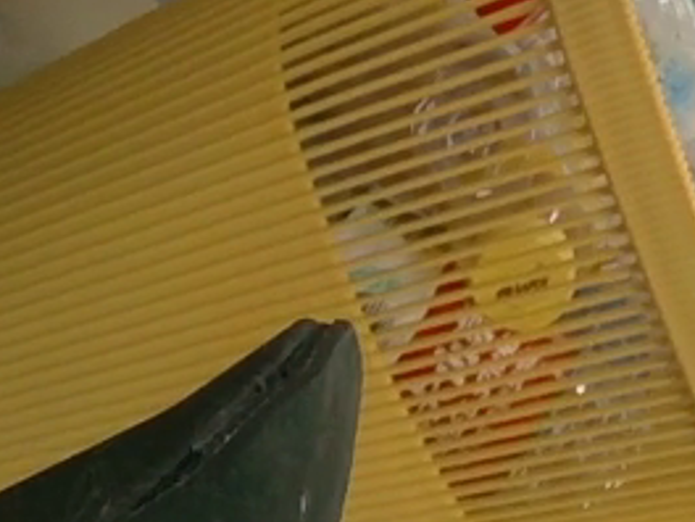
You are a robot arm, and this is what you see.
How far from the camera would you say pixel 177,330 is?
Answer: 14.1 in
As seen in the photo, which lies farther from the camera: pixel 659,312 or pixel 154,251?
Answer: pixel 154,251
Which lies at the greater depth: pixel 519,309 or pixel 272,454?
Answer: pixel 519,309
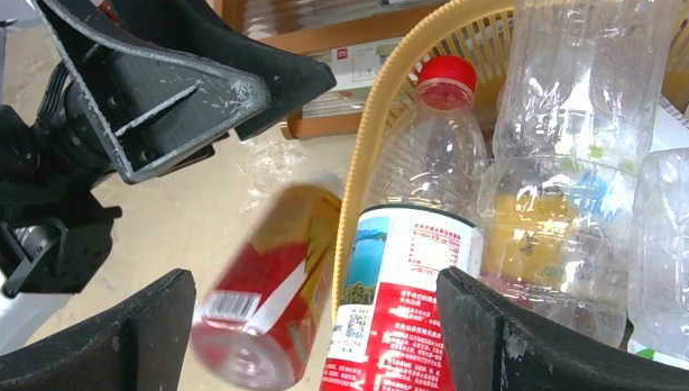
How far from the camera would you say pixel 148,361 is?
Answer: 4.1 in
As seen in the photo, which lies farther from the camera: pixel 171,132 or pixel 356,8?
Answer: pixel 356,8
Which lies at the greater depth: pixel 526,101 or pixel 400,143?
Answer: pixel 400,143
